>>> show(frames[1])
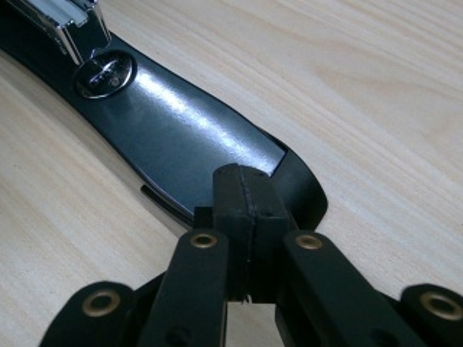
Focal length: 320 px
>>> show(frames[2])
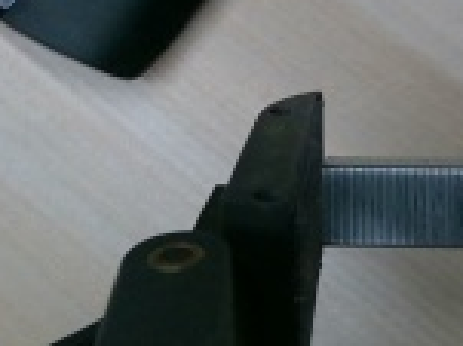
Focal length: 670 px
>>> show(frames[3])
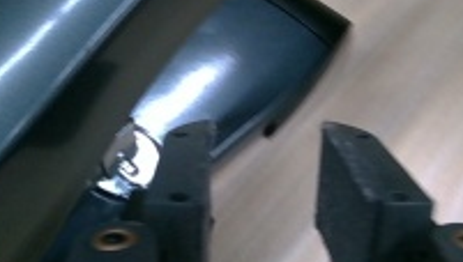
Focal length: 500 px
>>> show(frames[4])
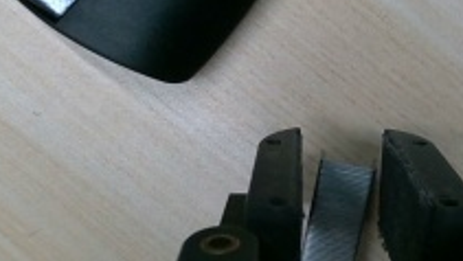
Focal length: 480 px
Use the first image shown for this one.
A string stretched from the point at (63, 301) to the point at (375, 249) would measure twelve centimetres.
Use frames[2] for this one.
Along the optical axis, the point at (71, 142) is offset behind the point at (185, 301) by ten centimetres.
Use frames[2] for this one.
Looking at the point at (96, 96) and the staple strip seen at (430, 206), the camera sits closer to the staple strip seen at (430, 206).
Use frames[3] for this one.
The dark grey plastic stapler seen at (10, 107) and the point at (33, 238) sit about two centimetres from each other.
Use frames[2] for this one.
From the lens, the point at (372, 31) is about fourteen centimetres away.
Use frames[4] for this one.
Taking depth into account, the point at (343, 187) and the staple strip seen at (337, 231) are one centimetre apart.
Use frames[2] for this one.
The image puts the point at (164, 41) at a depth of fifteen centimetres.
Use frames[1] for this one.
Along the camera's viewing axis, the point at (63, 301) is eleven centimetres out.
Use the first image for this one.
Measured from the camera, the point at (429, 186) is fourteen centimetres away.
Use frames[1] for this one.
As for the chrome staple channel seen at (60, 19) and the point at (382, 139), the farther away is the point at (382, 139).
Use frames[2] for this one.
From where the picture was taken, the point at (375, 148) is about fourteen centimetres away.
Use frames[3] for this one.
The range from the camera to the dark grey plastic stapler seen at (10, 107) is eight centimetres.
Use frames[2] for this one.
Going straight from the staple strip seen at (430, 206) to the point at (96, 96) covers nine centimetres.
